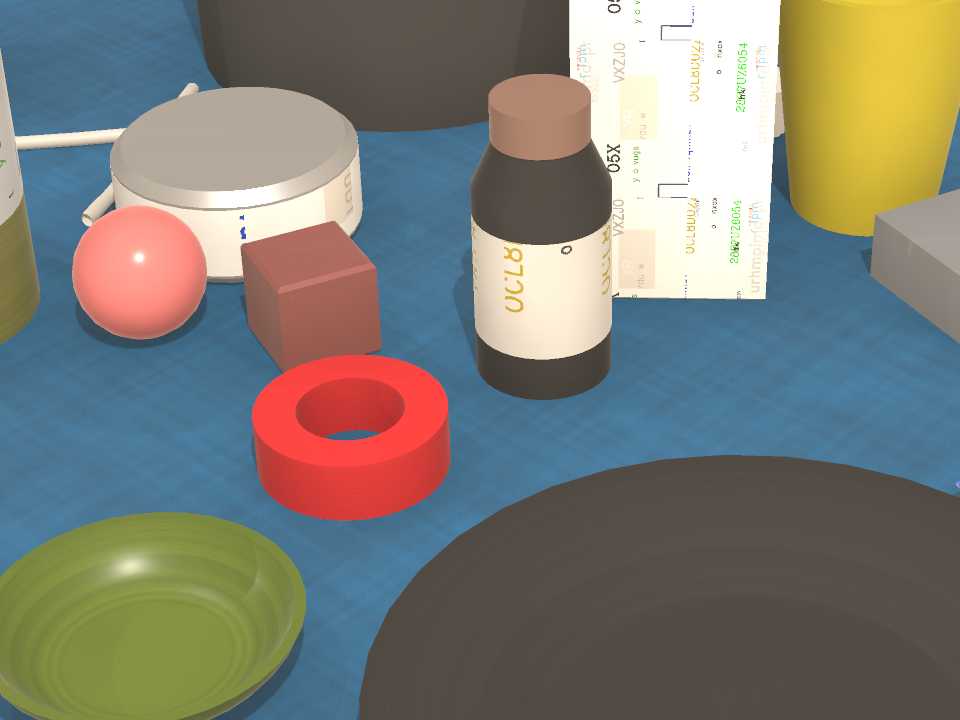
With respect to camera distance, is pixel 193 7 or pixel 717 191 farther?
pixel 193 7

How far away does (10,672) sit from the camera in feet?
1.801

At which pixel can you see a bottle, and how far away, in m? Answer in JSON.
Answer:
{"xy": [542, 242], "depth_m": 0.632}

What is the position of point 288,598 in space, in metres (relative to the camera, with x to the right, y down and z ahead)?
(-0.050, 0.062, 0.563)

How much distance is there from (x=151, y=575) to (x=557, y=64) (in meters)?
0.318

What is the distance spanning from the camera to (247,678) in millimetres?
550

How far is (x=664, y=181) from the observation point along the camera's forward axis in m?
0.685

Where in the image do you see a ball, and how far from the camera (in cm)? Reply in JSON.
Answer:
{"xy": [139, 272], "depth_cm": 67.1}

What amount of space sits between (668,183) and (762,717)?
208 millimetres

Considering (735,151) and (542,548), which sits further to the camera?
(735,151)

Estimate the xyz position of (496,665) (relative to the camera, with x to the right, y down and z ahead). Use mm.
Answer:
(4, 78, 548)

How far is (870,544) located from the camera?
58.0cm

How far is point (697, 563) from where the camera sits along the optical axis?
582mm

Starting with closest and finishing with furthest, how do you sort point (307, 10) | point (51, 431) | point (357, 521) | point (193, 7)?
1. point (357, 521)
2. point (51, 431)
3. point (307, 10)
4. point (193, 7)

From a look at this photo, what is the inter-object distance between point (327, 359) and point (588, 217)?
0.295 feet

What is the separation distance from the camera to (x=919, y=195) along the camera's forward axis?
73.4 cm

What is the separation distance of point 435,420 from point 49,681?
0.444 ft

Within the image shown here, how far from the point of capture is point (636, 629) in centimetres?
56.6

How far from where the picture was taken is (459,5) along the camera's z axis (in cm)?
78.8
